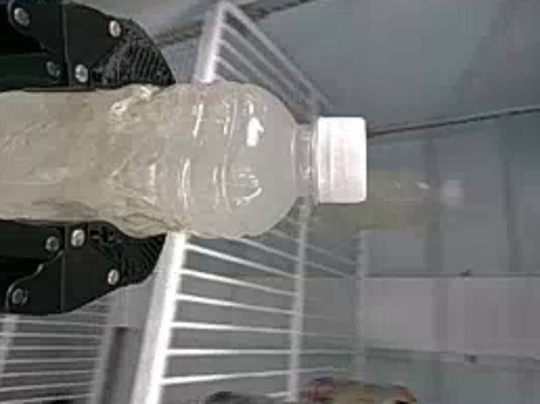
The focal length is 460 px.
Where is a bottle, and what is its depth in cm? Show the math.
Pixel: (191, 160)
Endpoints: (151, 88), (151, 233)
Size in the image = 233 − 88 = 145 px
True size ≈ 4.8 cm
Distance = focal length × true size / size in the image = 460 × 4.8 / 145 = 15.2 cm
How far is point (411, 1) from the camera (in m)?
0.380
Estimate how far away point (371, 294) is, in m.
0.569
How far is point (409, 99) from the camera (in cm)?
53.4
